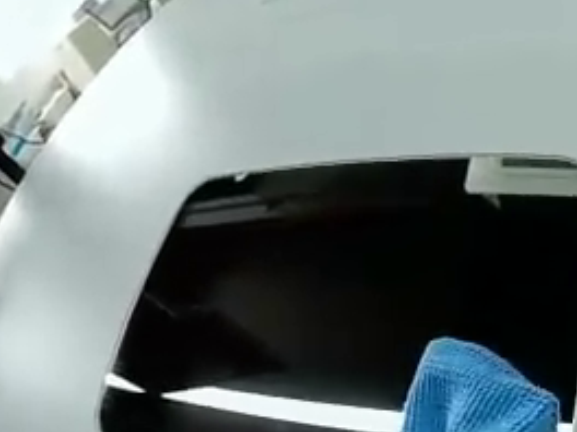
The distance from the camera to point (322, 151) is 245 mm.
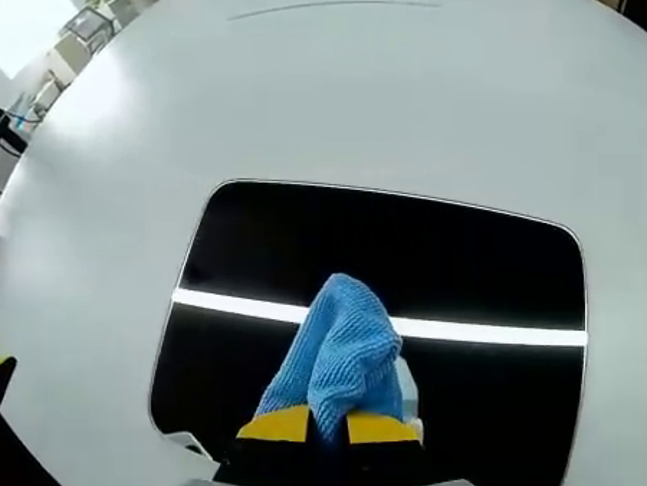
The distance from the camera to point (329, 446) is 81 mm.
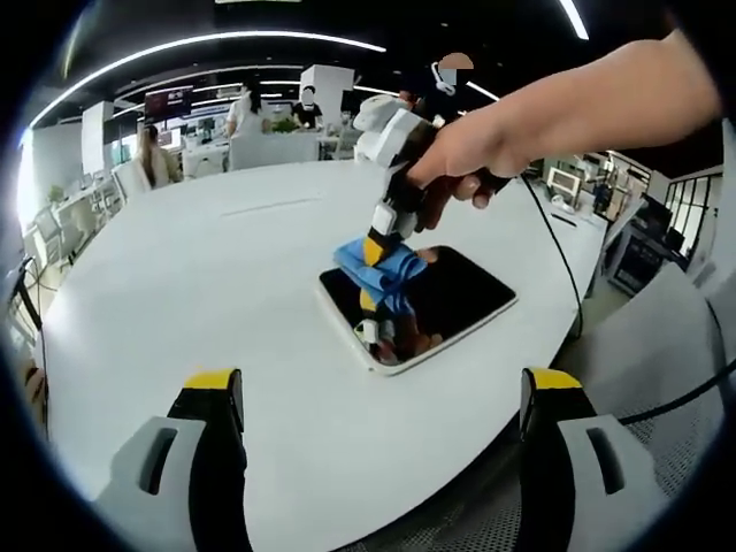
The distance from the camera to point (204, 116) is 3268 mm.
